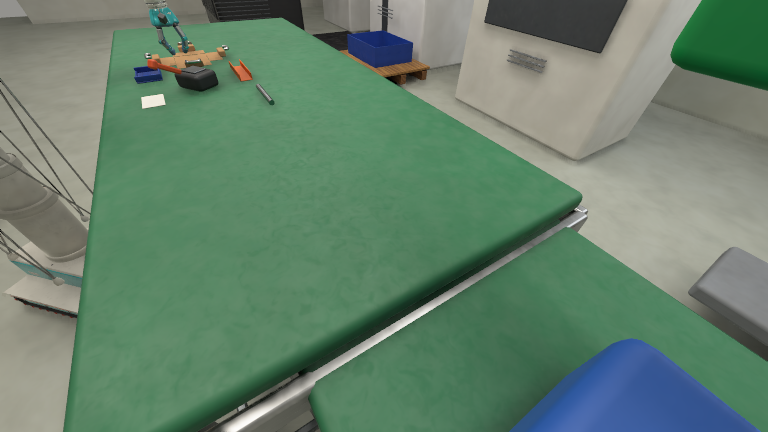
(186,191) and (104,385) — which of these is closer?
(104,385)

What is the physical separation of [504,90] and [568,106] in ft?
2.031

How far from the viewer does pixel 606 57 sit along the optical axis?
196.7cm

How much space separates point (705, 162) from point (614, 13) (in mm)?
1666

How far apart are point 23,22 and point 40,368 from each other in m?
7.697

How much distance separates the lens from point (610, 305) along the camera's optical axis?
0.561 m

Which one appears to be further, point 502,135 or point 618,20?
point 502,135

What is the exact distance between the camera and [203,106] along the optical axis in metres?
1.025

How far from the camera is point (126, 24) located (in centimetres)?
533.1

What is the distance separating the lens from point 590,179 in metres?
2.241

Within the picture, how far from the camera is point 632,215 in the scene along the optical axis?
1.954 metres

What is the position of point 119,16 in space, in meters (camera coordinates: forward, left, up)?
(5.623, 5.162, 3.893)

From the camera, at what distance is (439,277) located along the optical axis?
54.4cm

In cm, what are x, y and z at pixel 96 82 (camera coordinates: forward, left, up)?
(331.9, 331.1, 153.8)

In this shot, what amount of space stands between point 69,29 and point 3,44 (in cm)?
101.0

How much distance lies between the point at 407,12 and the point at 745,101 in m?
3.654

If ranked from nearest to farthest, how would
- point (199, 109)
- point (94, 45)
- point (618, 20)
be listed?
point (199, 109) → point (618, 20) → point (94, 45)

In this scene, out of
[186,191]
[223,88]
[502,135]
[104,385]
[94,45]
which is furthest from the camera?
[94,45]

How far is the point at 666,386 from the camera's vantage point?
295mm

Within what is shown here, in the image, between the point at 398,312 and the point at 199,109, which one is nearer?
the point at 398,312

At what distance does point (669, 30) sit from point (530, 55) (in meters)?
0.827

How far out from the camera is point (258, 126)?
932 mm

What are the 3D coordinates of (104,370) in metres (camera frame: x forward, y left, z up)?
(0.406, 0.394, -0.218)
